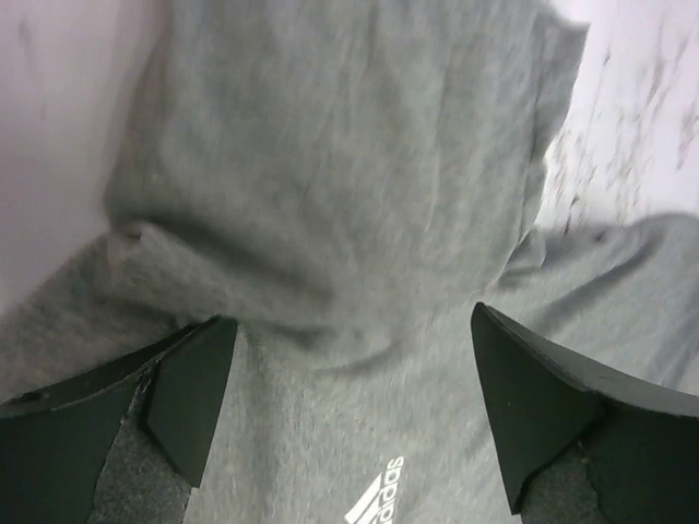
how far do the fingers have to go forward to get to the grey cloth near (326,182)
4.5 cm

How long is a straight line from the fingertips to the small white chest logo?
13.5 cm

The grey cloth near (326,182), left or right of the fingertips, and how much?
Left by 0.9 cm

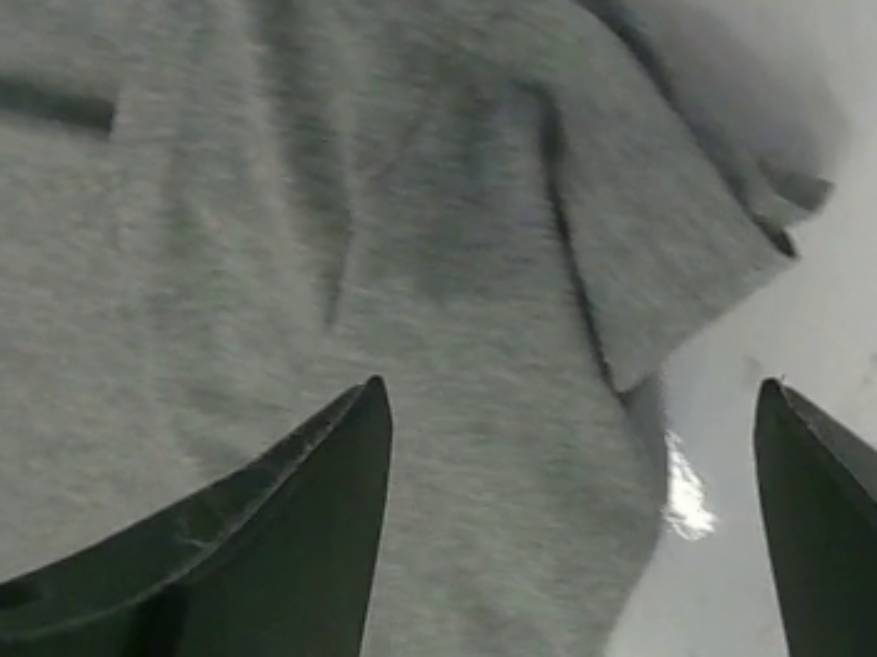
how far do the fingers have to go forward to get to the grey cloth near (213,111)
12.0 cm

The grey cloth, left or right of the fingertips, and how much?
Left by 9.5 cm

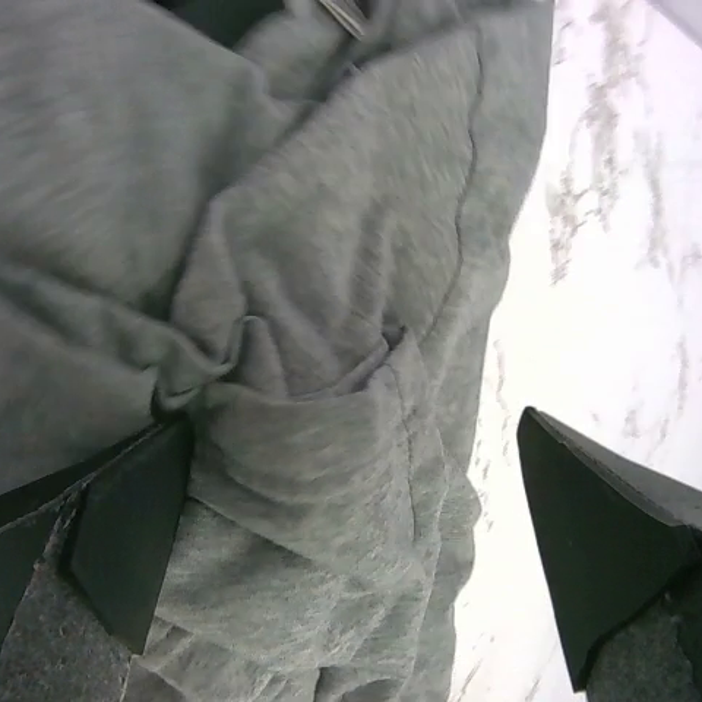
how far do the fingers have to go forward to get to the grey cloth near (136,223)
2.1 cm

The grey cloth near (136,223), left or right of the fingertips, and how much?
Left by 4.7 cm

